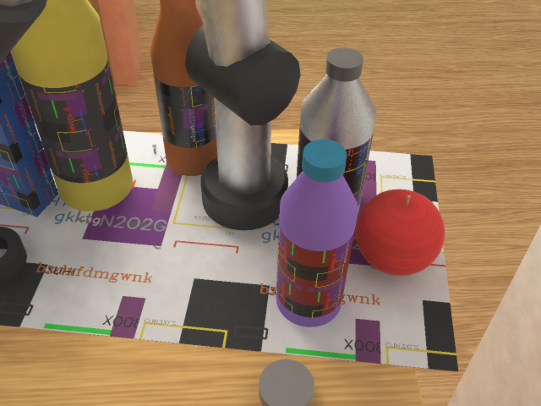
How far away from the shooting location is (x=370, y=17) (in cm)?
255.3

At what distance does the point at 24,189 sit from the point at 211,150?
18.7 centimetres

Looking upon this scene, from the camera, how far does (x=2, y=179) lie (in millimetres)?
575

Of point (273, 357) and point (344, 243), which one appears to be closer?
point (344, 243)

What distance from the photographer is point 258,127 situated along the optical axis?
523 millimetres

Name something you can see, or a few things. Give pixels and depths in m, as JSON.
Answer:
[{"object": "bottle", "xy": [315, 237], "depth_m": 0.433}]

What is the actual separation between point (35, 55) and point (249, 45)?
0.171 meters

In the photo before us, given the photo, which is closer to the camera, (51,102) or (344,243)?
(344,243)

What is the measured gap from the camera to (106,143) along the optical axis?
1.835 feet

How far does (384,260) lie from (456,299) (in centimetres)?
113.6

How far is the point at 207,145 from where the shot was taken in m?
0.622

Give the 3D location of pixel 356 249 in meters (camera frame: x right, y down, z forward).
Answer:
(0.082, 0.045, 0.579)

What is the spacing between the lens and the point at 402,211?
1.692 feet

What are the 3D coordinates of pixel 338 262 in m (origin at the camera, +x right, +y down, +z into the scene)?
(0.052, 0.046, 0.462)

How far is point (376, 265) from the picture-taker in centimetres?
53.3

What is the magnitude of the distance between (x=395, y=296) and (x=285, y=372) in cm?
13.0

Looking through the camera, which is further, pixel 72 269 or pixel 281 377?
pixel 72 269

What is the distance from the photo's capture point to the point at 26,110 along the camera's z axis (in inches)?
21.22
